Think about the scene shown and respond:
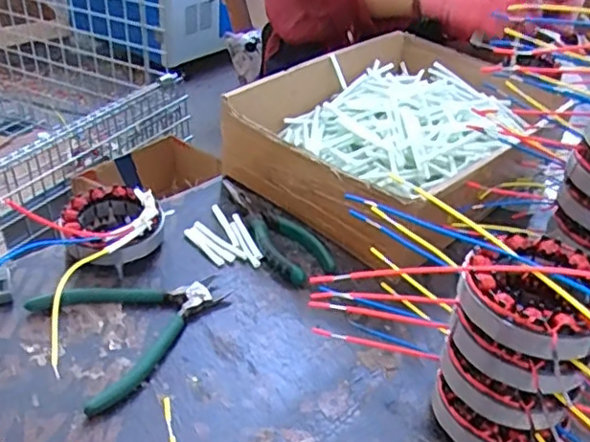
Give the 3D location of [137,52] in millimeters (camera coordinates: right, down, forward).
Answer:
(-364, -390, 1413)

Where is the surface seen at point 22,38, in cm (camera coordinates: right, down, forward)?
(-75.2, -50.3, 168.4)

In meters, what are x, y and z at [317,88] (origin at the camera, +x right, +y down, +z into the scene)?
(0.026, -0.150, 0.698)

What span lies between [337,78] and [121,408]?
0.444 m

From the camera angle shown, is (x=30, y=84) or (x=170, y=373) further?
(x=30, y=84)

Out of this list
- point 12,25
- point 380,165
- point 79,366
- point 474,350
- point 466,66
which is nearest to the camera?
point 474,350

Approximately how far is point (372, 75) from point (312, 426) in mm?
446

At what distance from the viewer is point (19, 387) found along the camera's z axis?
0.421m

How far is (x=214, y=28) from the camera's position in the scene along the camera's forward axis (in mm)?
2095

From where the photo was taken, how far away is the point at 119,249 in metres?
0.504

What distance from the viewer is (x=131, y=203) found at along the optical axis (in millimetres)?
561

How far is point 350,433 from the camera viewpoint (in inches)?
16.38

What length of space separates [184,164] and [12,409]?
2.949ft

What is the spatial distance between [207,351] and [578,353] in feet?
0.831

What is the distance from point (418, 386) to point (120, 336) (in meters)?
0.226

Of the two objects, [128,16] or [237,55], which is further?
[128,16]

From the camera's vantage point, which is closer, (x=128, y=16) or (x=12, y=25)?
(x=128, y=16)

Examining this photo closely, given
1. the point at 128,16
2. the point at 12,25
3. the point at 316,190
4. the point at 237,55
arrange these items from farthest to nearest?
the point at 12,25, the point at 128,16, the point at 237,55, the point at 316,190

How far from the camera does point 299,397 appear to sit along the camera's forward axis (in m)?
0.438

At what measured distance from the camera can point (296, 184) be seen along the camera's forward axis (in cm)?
57.5

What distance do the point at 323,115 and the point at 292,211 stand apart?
138 millimetres

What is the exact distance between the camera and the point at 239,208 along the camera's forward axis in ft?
1.972

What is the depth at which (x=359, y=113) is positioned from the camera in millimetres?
680
